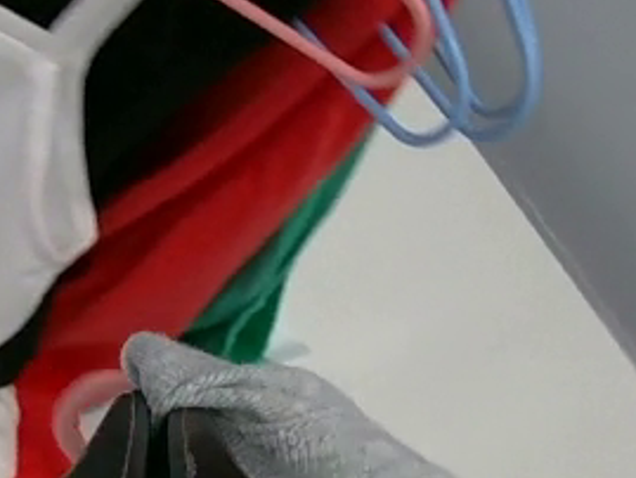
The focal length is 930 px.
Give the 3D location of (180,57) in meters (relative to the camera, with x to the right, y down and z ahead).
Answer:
(-0.045, -0.059, 0.305)

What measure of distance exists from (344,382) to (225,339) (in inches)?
4.98

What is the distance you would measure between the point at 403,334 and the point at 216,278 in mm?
237

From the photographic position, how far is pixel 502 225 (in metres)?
0.71

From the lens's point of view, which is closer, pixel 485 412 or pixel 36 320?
pixel 36 320

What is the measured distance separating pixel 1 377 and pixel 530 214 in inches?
19.26

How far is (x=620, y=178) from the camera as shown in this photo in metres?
0.74

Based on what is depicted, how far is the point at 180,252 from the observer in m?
0.38

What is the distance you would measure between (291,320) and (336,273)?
2.09 inches

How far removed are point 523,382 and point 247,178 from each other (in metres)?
0.36

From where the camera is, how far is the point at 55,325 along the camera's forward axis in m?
0.42

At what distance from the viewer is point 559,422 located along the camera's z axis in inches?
25.22

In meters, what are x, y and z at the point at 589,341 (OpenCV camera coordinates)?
(0.190, 0.074, 0.689)

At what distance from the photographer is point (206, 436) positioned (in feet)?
0.39

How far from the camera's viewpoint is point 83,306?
16.08 inches

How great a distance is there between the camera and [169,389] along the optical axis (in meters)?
0.14

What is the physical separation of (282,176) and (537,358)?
36.6 cm

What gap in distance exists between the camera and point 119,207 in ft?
1.25

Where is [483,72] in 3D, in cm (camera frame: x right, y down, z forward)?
(13.2, -13.5, 79.9)
